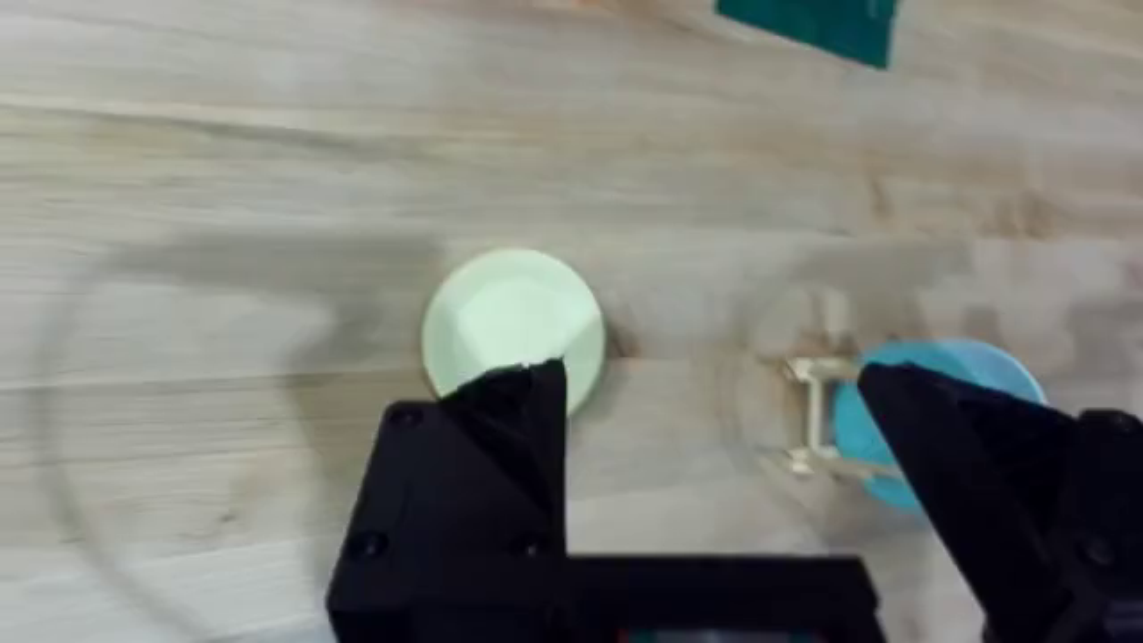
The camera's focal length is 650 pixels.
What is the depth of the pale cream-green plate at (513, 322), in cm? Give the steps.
True size ≈ 11.7 cm
Opposite edges: (424, 315), (607, 340)
Size in pixels = √((607 - 424)² + (340 - 315)²) = 185 px
Depth = focal length · true size / size in pixels = 650 · 11.7 / 185 = 41.1 cm
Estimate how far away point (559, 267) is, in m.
0.415
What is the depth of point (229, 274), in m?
0.350
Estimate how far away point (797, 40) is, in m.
0.486
